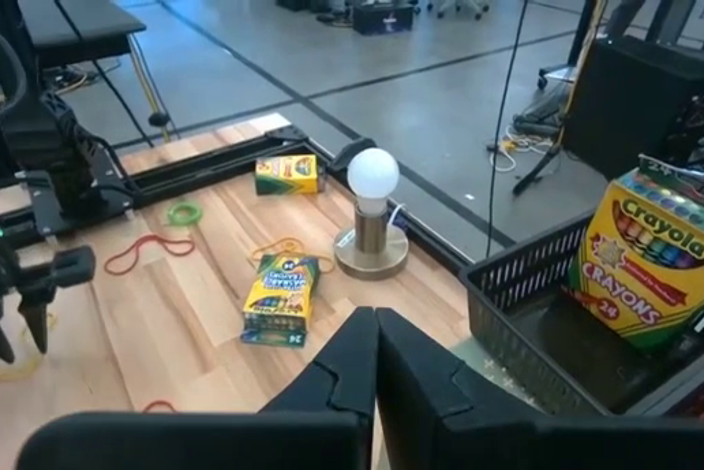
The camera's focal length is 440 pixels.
<question>A puck slides from the basket seen at [575, 384] horizontally toward the left border of the image. Will it go over the image's central vertical line?
A: no
B: yes</question>
<answer>B</answer>
<question>Suppose someone pokes the basket seen at [575, 384] so it slides right in the picture; does it go toward the centre or away from the centre of the frame?
A: toward the centre
B: away from the centre</question>
<answer>B</answer>
